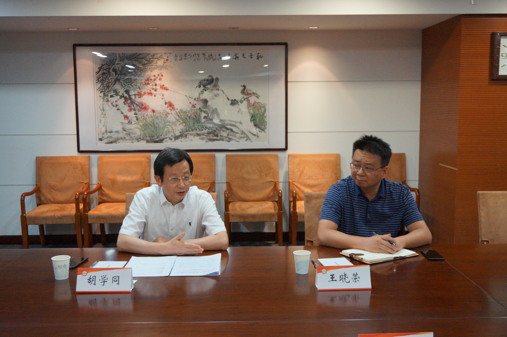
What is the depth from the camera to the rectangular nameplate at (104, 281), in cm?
218.5
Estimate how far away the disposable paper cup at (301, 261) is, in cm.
232.7
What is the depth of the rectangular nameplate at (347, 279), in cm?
214.2
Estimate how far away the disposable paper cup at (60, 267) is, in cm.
227.6
